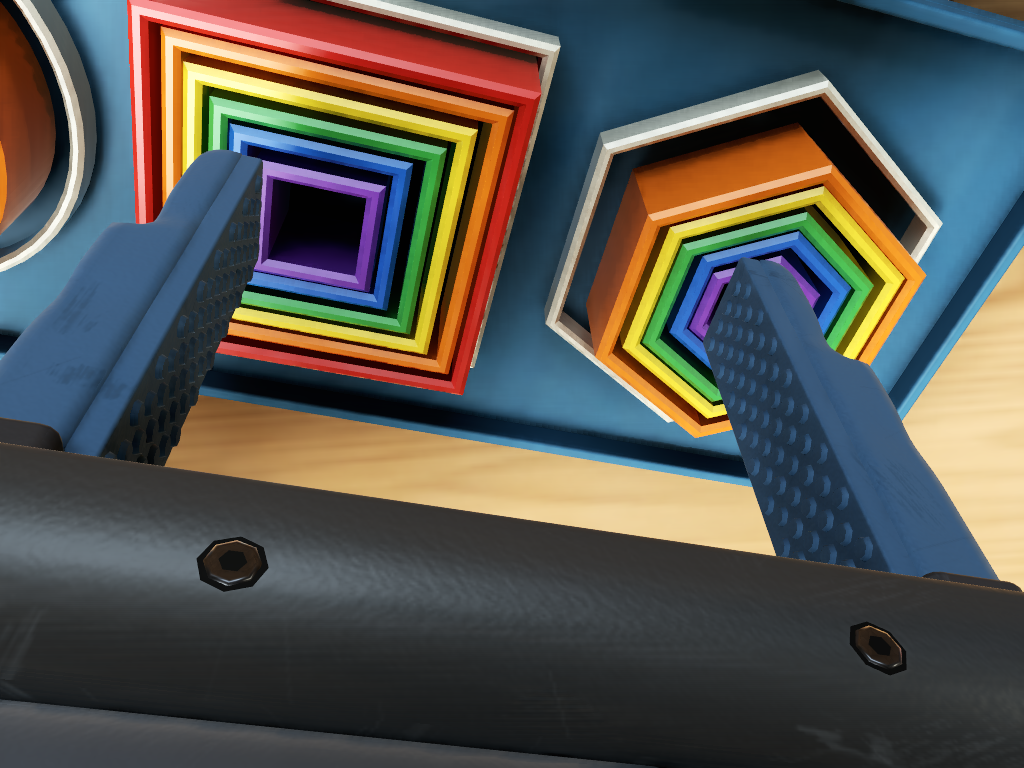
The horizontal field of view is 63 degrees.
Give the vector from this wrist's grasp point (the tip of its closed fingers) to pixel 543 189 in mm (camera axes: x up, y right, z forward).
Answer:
(23, 10, 47)

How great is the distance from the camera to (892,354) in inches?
9.06

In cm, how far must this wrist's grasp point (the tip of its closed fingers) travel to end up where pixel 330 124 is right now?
4.4

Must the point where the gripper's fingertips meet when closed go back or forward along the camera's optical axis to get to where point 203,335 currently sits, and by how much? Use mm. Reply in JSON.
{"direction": "back", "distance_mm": 37}

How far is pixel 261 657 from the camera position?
0.176 feet

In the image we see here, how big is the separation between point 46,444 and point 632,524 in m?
0.232

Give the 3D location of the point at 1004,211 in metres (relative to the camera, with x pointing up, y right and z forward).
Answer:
(0.042, 0.121, 0.204)

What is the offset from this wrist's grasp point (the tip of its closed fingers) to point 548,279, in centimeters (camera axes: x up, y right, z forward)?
(0.4, 1.1, 6.2)

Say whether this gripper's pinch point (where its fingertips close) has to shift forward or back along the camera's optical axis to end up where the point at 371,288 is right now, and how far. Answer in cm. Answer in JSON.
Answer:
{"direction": "forward", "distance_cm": 3.6}

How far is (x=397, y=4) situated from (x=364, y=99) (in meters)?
0.022

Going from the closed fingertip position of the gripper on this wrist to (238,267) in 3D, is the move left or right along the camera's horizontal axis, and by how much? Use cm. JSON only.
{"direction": "left", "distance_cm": 4.2}

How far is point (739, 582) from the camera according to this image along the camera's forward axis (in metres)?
0.069

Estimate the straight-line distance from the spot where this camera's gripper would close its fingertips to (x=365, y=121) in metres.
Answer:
0.040

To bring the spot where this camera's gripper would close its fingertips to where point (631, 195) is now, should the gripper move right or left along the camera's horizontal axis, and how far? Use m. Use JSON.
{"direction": "right", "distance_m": 0.030}

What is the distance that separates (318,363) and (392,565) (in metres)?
0.140

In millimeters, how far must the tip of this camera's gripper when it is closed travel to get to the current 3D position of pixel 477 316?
39

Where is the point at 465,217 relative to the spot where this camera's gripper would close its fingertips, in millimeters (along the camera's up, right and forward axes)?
(15, -8, 37)

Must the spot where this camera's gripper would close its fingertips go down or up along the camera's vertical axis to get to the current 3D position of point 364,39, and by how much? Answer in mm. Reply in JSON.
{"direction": "up", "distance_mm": 43}

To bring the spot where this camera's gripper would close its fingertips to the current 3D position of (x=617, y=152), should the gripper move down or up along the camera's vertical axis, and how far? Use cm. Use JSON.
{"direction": "up", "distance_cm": 2.8}

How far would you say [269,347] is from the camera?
0.195 metres
